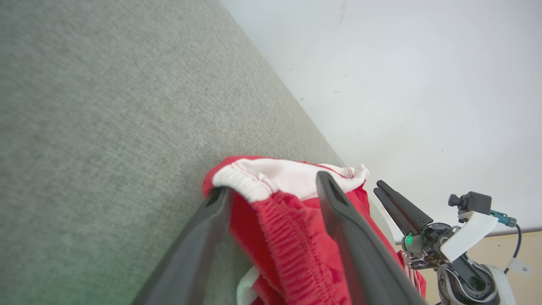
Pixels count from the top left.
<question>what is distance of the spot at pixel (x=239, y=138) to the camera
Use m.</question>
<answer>0.125 m.</answer>
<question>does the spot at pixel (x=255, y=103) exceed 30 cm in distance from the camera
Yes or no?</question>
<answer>No.</answer>
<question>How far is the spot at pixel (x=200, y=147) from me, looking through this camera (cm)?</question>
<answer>10.3 cm.</answer>
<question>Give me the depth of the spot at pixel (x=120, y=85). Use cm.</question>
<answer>8.4 cm.</answer>
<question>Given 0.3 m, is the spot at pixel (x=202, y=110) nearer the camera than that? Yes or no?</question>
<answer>Yes.</answer>
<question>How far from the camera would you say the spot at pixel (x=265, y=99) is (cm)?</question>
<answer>16.1 cm.</answer>
